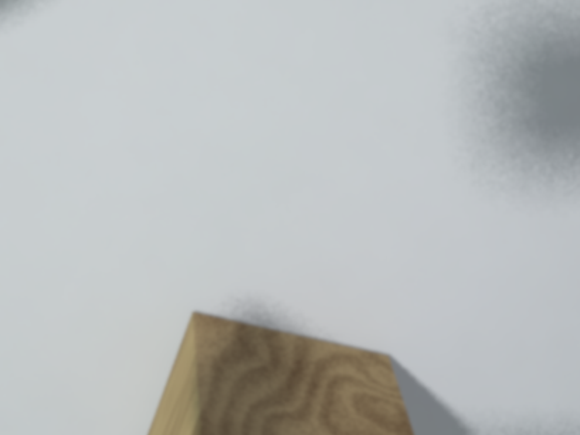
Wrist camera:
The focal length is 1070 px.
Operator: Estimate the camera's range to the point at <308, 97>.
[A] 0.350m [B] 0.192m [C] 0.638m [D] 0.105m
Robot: [B]
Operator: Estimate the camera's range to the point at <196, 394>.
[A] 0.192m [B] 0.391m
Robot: [A]
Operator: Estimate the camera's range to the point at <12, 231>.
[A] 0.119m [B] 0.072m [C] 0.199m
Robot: [C]
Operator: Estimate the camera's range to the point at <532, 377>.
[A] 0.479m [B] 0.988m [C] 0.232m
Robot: [C]
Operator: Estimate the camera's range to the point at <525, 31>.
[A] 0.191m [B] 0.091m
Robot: [A]
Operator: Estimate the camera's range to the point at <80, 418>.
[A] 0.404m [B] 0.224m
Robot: [B]
